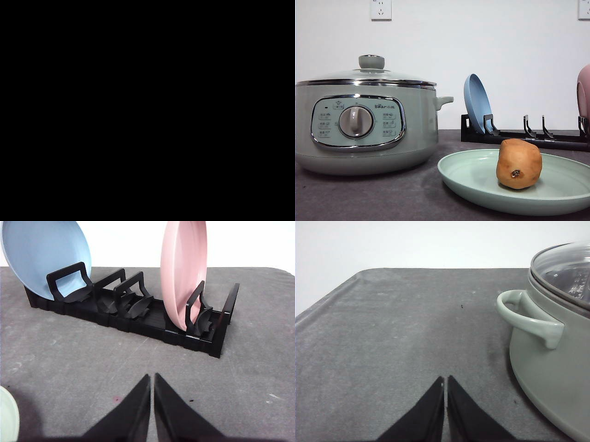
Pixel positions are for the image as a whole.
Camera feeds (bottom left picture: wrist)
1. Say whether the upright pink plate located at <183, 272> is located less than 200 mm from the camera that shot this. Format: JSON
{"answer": false}
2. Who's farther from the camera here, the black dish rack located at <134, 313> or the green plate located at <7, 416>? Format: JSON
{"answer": "black dish rack"}
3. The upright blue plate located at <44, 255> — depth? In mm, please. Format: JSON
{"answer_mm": 428}
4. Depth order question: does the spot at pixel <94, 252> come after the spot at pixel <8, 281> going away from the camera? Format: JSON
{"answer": true}
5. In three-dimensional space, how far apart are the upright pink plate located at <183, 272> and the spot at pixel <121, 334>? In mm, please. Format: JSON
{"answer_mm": 157}
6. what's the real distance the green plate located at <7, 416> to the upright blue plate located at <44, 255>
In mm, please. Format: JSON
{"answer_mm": 329}
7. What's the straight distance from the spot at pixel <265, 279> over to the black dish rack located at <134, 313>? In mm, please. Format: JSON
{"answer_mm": 439}
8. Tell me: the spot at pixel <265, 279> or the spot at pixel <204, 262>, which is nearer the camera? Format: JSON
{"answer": "spot at pixel <204, 262>"}
